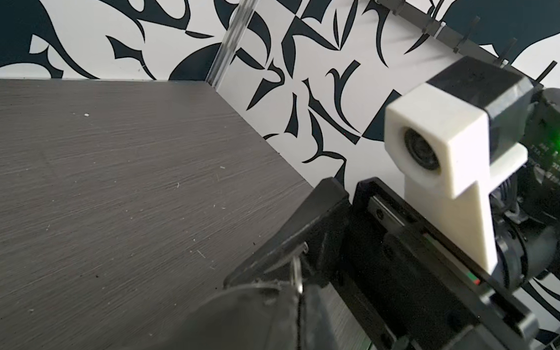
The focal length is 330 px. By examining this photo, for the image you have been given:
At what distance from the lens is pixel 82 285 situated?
424mm

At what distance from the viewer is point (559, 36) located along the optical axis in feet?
1.867

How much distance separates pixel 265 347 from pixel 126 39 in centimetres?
81.0

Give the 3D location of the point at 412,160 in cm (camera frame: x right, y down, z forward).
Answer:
(5.4, -0.6, 13.3)

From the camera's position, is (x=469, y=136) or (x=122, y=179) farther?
(x=122, y=179)

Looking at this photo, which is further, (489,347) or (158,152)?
(158,152)

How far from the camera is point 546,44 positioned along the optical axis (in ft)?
1.912

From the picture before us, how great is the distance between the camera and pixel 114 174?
1.839 ft

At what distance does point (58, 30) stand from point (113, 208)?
0.365 meters

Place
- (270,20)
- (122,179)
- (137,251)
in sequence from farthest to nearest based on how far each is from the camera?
1. (270,20)
2. (122,179)
3. (137,251)

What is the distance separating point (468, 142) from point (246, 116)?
3.013 feet

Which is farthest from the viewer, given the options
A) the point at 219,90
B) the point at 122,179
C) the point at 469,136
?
the point at 219,90

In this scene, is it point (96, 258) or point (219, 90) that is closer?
point (96, 258)

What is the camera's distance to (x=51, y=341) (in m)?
0.374

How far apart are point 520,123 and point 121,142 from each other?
2.065 feet

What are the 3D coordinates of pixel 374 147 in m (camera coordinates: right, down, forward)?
(0.234, -0.067, 0.813)

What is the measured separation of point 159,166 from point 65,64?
29.7cm

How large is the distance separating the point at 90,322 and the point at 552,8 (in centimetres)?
85.6

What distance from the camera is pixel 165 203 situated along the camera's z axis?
0.573 metres

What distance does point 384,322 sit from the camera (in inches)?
7.23

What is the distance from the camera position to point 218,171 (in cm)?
70.1

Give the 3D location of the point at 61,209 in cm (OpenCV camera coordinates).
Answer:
(-28.9, 3.9, 47.5)

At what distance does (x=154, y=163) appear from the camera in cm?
62.6
